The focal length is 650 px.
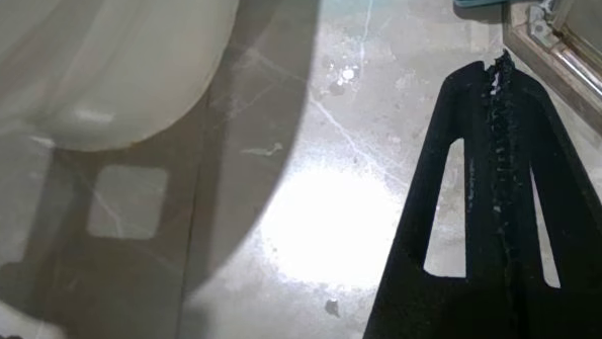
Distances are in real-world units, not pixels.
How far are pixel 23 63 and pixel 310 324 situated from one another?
377mm

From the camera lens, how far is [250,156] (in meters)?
0.719

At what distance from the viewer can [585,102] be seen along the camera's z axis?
64.6 centimetres

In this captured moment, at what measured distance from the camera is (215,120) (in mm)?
736

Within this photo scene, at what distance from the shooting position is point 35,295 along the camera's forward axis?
0.721 metres

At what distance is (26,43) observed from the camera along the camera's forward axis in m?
0.377

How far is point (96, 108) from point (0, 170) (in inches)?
8.06

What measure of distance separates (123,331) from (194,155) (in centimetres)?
18.4

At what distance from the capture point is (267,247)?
68.9 cm

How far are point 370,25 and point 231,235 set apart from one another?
0.274 metres

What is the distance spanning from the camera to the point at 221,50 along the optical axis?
749mm

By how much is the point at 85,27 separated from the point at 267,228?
0.311 metres

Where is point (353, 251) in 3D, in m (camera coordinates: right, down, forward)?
(0.055, 0.081, 0.673)

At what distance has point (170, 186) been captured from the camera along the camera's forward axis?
28.51 inches

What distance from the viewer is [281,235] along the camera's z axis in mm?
690

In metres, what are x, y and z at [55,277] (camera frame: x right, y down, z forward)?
(-0.238, 0.105, 0.722)

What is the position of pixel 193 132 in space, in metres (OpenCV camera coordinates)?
(-0.110, -0.042, 0.737)

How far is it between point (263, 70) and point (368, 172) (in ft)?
0.548
